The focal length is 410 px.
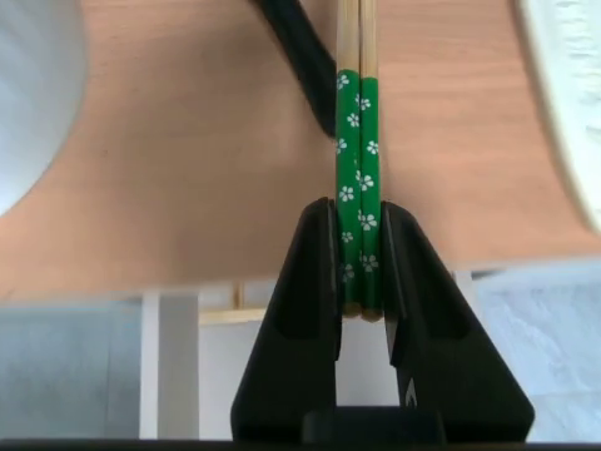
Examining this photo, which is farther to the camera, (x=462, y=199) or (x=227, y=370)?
(x=227, y=370)

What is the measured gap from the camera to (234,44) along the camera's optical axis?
0.750 ft

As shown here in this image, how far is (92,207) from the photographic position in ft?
0.672

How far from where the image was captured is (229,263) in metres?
0.196

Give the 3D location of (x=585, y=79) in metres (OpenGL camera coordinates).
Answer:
(0.150, 0.077, -0.204)

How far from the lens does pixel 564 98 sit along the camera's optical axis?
20.2 centimetres

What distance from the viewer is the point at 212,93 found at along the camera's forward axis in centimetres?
22.1

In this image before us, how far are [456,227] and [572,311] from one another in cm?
89.9

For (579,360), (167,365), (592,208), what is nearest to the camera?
(592,208)

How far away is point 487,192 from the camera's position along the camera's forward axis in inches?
7.87

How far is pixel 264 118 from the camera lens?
216 millimetres

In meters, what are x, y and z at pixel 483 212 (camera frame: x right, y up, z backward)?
(0.091, 0.007, -0.198)

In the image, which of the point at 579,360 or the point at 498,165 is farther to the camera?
the point at 579,360

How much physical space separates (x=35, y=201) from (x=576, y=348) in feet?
3.431

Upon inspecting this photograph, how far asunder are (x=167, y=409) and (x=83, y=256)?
0.298 metres

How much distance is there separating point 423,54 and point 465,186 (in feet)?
0.265

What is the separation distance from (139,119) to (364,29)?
0.420 feet

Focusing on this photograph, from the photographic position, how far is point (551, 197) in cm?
19.7

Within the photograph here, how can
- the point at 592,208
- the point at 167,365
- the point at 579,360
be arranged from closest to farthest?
the point at 592,208
the point at 167,365
the point at 579,360

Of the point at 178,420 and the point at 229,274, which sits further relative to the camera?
the point at 178,420

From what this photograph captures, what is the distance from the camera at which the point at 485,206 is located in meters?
0.198

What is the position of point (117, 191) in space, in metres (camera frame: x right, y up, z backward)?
(-0.090, 0.017, -0.207)

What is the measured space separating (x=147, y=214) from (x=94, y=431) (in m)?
0.958
